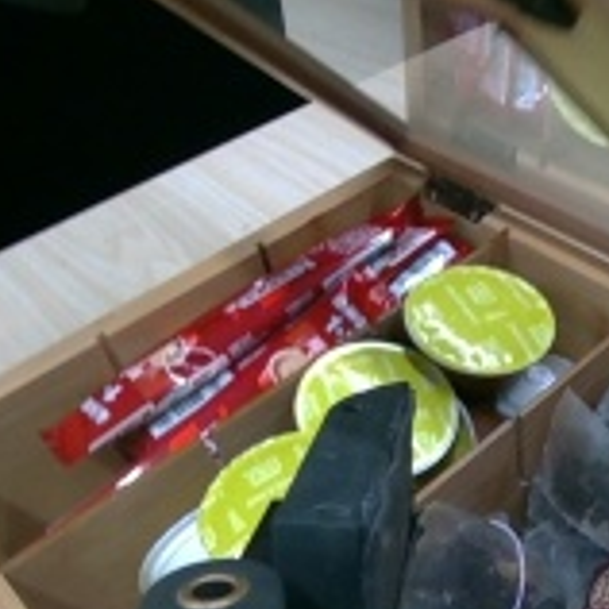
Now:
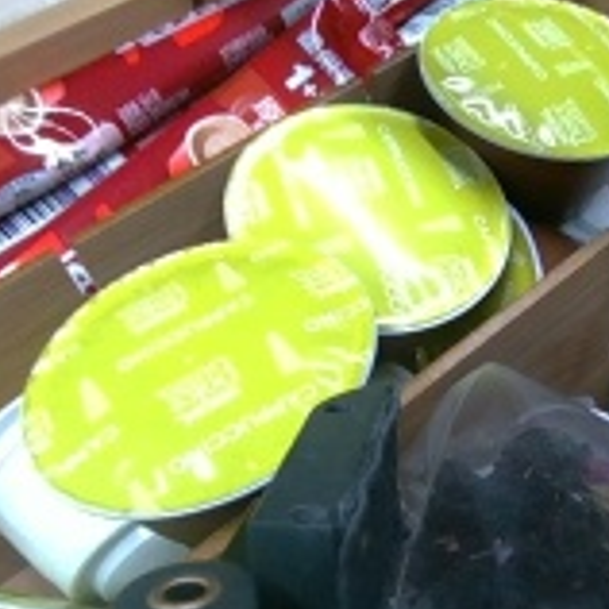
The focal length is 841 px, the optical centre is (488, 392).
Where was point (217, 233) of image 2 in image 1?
[292, 426]
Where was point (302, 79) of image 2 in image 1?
[335, 324]
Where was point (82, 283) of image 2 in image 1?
[219, 457]
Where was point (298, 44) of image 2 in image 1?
[333, 304]
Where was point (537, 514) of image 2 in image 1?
[467, 578]
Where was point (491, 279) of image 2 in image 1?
[445, 447]
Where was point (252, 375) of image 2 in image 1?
hidden
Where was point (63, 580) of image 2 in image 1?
out of view
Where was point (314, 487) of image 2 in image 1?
on the gripper
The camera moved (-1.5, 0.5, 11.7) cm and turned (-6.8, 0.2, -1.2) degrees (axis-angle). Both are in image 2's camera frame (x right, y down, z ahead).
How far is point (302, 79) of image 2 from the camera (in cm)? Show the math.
Same point in image 1: (335, 324)
Lens distortion: small
Without the rotation = (335, 324) rotated by (6.8, -0.2, 1.2) degrees = (332, 219)
Disparity in y = 219 - 79 = 140 px
Pixels from centre = 219 - 392 = -173 px
Depth = (focal length * move down - pixels from centre * move ahead) / disparity = (841 * 0.5 - (-173) * 11.7) / 140 = (420.5 - (-2024.1)) / 140 = 2444.6 / 140 = 17.5 cm
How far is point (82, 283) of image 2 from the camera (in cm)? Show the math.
Same point in image 1: (219, 457)
Lens distortion: small
Without the rotation = (219, 457) rotated by (6.8, -0.2, 1.2) degrees = (216, 351)
Disparity in x = 216 - 82 = 134 px
Pixels from centre = 216 - 488 = -272 px
Depth = (focal length * move right - pixels from centre * move ahead) / disparity = (841 * (-1.5) - (-272) * 11.7) / 134 = (-1261.5 - (-3182.4)) / 134 = 1920.9 / 134 = 14.3 cm
